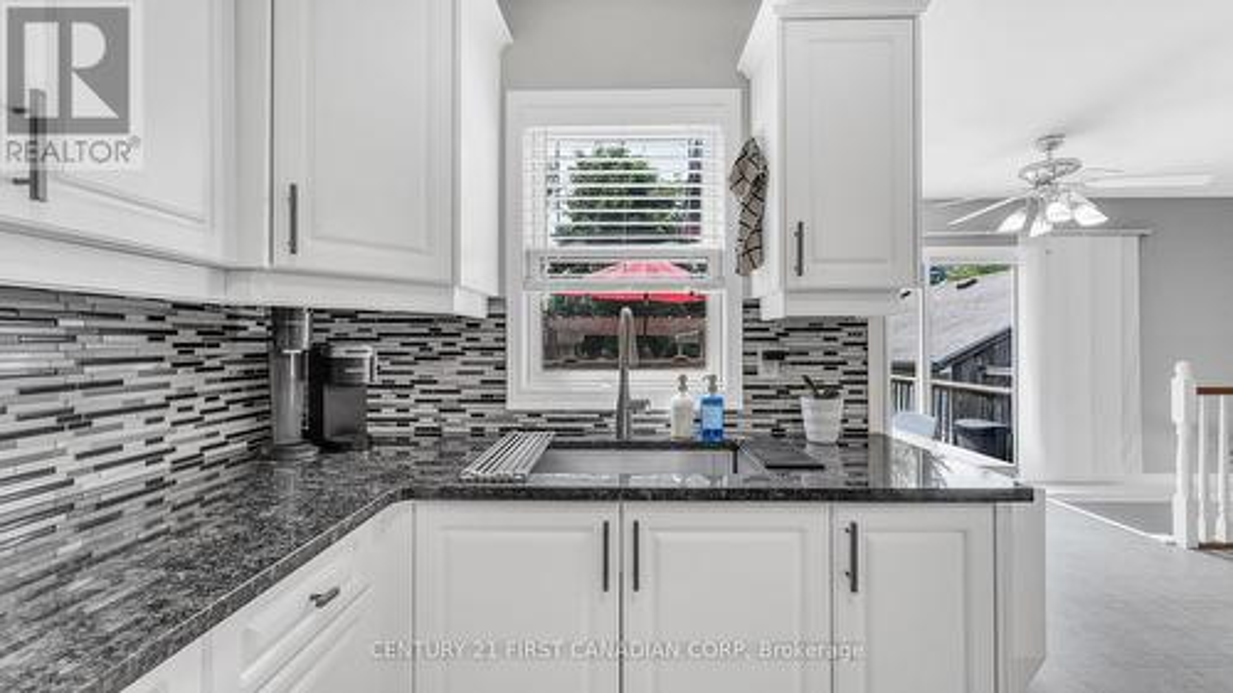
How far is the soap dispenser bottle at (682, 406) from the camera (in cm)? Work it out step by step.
Opposite edges: (682, 373), (682, 439)
True span ≈ 22.1 cm
Span in the image = 439 − 373 = 66 px
Focal length ≈ 680 px
Distance = focal length × true span ÷ span in the image = 680 × 22.1 ÷ 66 = 227.7 cm
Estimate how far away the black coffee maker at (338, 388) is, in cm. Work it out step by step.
Opposite edges: (343, 340), (341, 450)
True span ≈ 34.1 cm
Span in the image = √((343 − 341)² + (450 − 340)²) = 110 px
Distance = focal length × true span ÷ span in the image = 680 × 34.1 ÷ 110 = 210.8 cm
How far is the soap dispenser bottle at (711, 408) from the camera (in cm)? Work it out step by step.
Opposite edges: (711, 374), (711, 442)
True span ≈ 22.5 cm
Span in the image = 442 − 374 = 68 px
Distance = focal length × true span ÷ span in the image = 680 × 22.5 ÷ 68 = 225.0 cm
